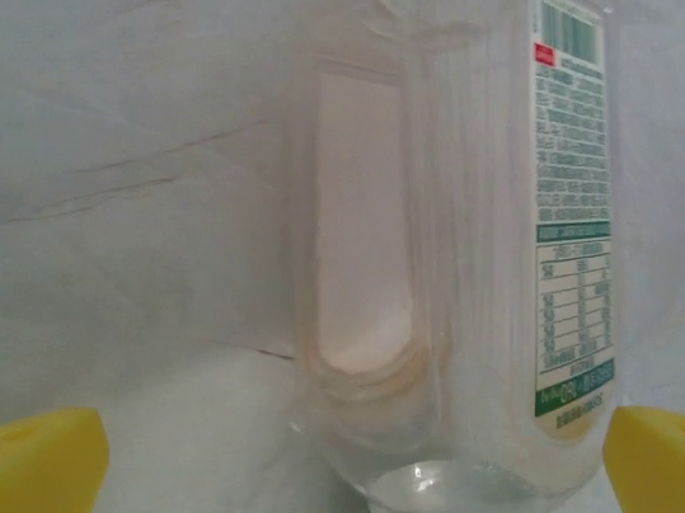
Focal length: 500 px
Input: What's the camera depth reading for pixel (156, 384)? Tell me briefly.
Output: Its depth is about 11.8 centimeters.
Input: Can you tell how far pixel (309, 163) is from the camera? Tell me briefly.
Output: It's 13.7 centimeters away.
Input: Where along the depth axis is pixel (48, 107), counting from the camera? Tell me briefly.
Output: I'd estimate 11.3 centimeters.
